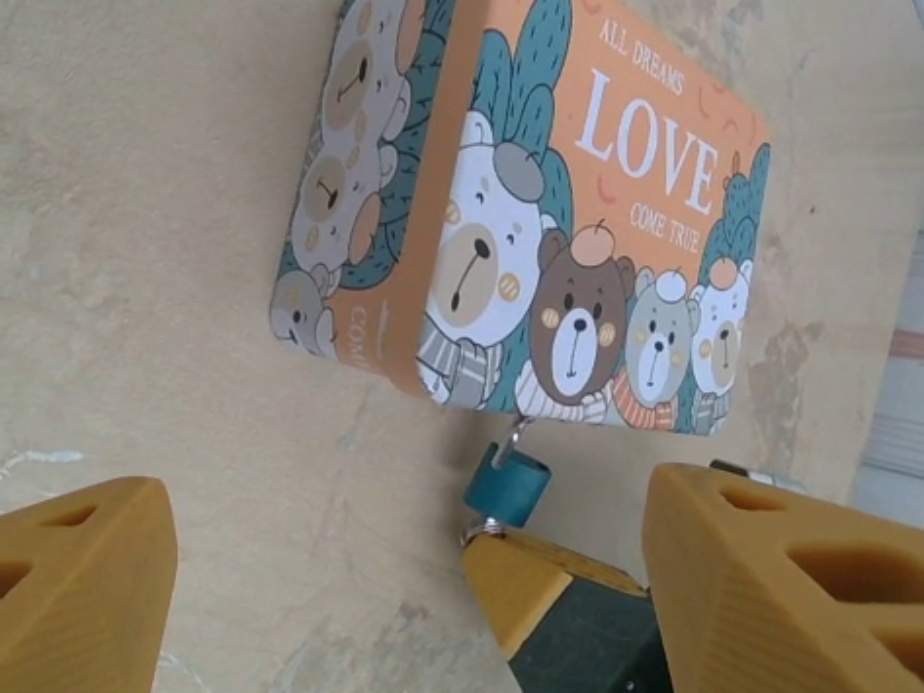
**Question:** Suppose you drive the end effector forward by 360 millimetres. Would you still come up short of the box at (649, 137)?
**Answer:** No

**Question:** How far should you strafe to line up with the box at (649, 137)?
**Answer:** 78 millimetres right

